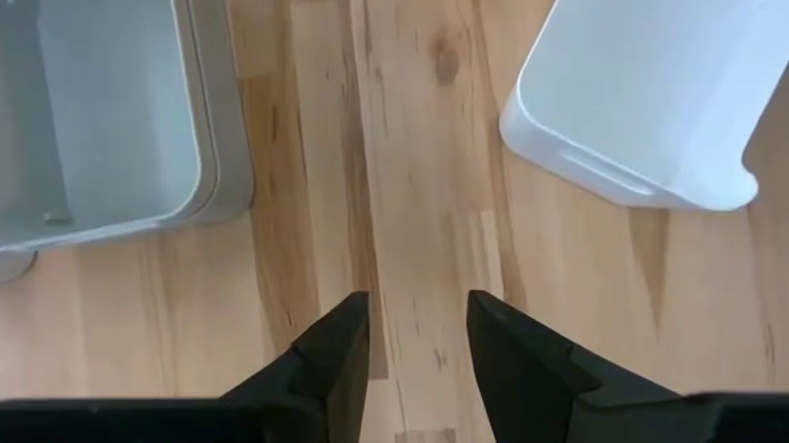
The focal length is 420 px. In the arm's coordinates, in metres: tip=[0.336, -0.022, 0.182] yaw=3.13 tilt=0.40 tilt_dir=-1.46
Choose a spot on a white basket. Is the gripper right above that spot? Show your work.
White basket: pixel (652, 72)
Spot straight below the gripper: (414, 279)
Error right in the picture ≈ 0.172 m
Error up in the picture ≈ 0.148 m
Picture right, in the arm's axes = (cos(yaw), sin(yaw)) = (cos(3.13), sin(3.13)) = (-1.000, 0.012)
Picture up, in the arm's axes = (-sin(yaw), cos(yaw)) = (-0.012, -1.000)
Move = error right × picture right + error up × picture up = 0.172 × (-1.000, 0.012) + 0.148 × (-0.012, -1.000) = (-0.174, -0.146) m
Target = tip + move = (0.336, -0.022) + (-0.174, -0.146) = (0.162, -0.168) m
Distance to move = √((-0.174)² + (-0.146)²) = 0.227 m
Lined up (within 0.02 m)? 0.227 ≥ 0.02, so no
